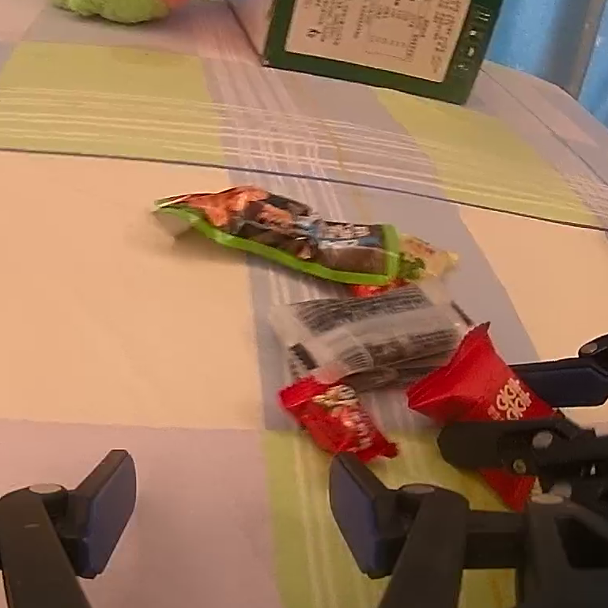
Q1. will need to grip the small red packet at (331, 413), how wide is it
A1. 2.0 centimetres

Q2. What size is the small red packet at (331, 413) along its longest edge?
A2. 3.7 centimetres

